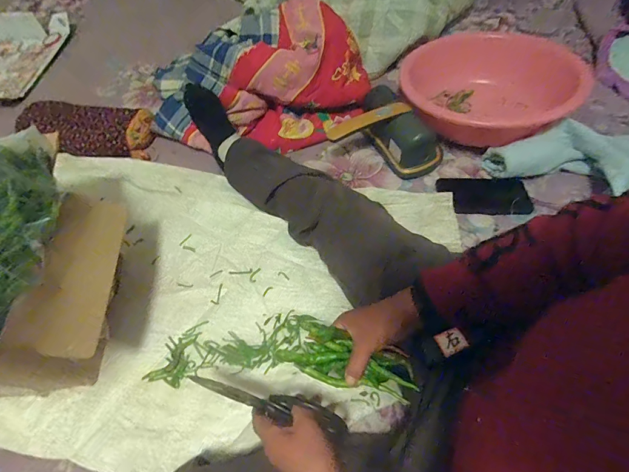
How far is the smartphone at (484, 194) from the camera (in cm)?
64.6
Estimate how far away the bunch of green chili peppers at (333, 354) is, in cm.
39.2
